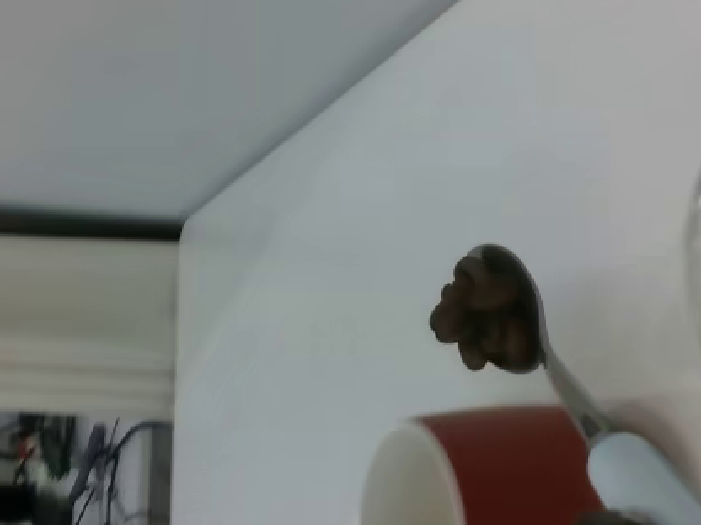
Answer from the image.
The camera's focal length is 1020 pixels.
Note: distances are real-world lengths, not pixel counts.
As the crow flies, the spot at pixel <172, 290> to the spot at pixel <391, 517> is 633 millimetres.
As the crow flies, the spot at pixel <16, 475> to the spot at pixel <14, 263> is 1613 millimetres.
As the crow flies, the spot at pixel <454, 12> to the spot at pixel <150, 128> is 281 millimetres.
